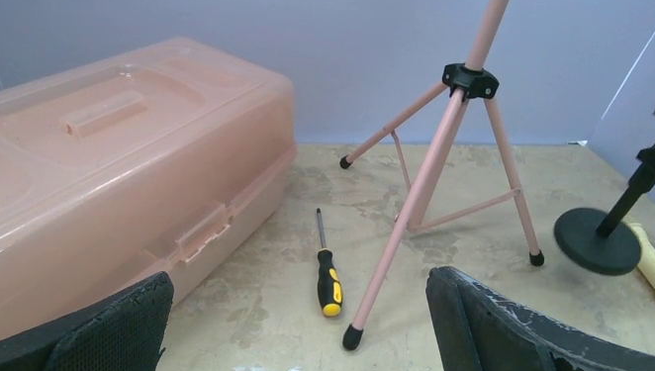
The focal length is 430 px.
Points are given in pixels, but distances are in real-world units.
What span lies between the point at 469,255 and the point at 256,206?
1.067ft

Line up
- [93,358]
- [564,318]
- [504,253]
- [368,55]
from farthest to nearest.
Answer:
[368,55] > [504,253] > [564,318] > [93,358]

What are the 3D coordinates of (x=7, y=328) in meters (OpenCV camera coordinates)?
(-0.224, 0.100, 0.291)

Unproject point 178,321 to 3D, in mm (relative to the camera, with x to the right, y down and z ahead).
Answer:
(-168, 153, 472)

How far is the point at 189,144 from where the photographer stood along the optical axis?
397mm

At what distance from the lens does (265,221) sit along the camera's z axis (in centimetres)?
62.3

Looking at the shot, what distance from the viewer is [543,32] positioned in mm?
837

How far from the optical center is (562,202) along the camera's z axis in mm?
789

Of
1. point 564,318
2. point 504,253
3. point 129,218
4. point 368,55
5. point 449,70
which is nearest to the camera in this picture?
point 129,218

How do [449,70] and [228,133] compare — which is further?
[449,70]

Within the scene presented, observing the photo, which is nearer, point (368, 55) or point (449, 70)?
point (449, 70)

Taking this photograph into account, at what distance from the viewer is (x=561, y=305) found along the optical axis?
0.58 meters

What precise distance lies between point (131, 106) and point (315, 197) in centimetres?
33.7

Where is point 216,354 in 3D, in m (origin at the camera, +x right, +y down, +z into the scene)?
(-0.119, 0.181, 0.447)

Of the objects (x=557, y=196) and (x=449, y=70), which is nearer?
(x=449, y=70)

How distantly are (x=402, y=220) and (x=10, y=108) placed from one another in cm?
39.1

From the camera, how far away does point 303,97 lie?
0.79 m

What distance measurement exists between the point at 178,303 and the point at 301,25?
0.48 meters

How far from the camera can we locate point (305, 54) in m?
0.75

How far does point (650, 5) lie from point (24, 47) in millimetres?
1130

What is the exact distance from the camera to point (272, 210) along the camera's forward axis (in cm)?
62.0

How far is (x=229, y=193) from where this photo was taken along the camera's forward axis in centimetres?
47.6

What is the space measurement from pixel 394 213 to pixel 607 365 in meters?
0.62
